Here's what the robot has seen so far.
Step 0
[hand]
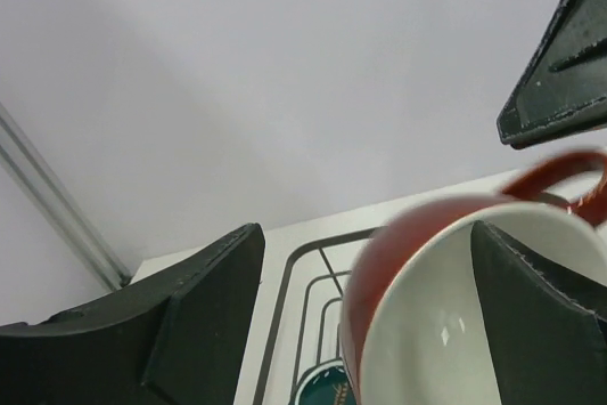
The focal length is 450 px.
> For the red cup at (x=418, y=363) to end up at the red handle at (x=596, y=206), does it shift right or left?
right
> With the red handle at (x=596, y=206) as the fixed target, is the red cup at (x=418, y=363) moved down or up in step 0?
up
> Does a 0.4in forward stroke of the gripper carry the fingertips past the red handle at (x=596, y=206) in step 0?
no
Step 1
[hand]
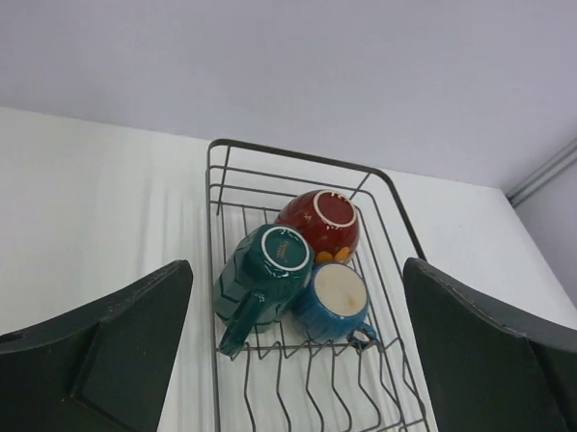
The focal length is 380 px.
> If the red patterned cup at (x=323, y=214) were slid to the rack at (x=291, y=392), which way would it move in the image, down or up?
down
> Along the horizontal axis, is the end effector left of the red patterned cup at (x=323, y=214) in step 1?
yes
